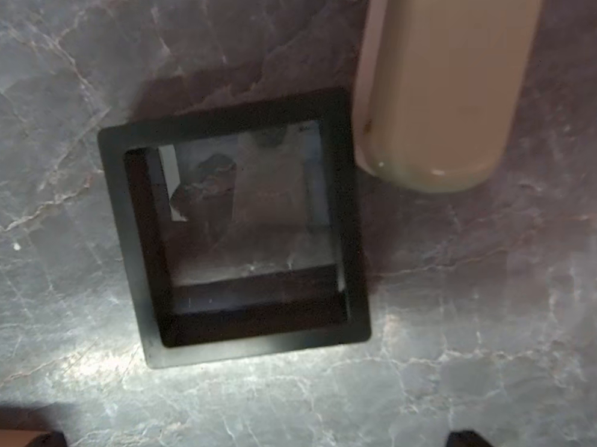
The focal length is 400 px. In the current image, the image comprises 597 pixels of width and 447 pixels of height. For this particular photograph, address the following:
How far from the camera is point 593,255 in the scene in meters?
0.146

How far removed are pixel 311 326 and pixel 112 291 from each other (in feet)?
0.232

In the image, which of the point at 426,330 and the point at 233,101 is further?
the point at 426,330

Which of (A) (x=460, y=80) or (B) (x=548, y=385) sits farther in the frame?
(B) (x=548, y=385)

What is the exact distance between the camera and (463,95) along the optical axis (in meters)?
0.090

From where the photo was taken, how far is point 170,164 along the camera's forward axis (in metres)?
0.128

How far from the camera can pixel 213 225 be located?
5.25 inches

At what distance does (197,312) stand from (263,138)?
0.196ft

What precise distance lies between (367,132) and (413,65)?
0.016 metres

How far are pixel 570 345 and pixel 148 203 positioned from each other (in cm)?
15.0

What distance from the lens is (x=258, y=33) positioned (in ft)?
0.404

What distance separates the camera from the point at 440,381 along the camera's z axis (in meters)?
0.151

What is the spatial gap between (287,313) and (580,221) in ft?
0.324

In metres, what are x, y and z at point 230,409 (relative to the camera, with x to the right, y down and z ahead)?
(-0.026, 0.065, 0.147)

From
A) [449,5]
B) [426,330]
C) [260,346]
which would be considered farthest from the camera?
[426,330]

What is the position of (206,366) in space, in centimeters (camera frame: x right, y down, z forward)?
(-3.4, 4.9, 14.3)

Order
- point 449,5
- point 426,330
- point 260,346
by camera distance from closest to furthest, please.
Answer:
point 449,5
point 260,346
point 426,330

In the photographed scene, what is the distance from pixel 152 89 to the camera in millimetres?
123

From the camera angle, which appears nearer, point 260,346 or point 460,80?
point 460,80

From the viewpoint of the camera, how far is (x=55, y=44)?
11.8 centimetres

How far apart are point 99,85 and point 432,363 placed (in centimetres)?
14.3

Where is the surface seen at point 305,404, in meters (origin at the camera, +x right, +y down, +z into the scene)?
(0.002, 0.062, 0.149)

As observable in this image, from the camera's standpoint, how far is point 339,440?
0.153 m
